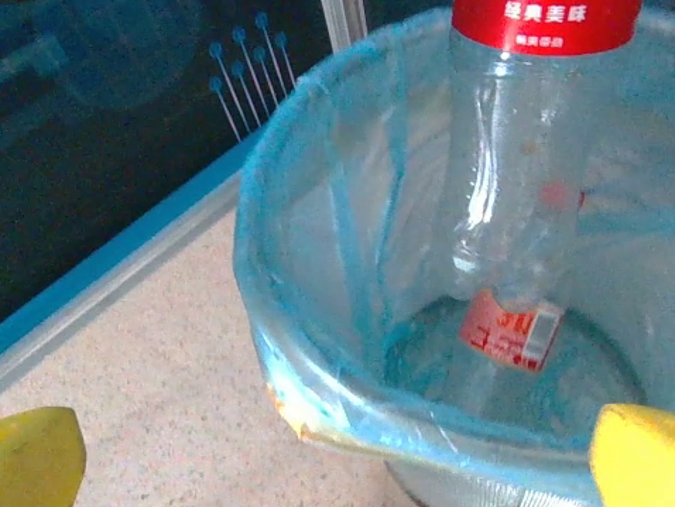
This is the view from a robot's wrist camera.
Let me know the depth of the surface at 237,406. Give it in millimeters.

It's about 512 mm away.

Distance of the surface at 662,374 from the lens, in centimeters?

Roughly 34.9 cm.

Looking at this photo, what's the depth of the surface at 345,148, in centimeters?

33.1 cm or so.

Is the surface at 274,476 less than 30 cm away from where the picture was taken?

no

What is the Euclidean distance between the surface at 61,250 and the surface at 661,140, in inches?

Approximately 24.4 in.

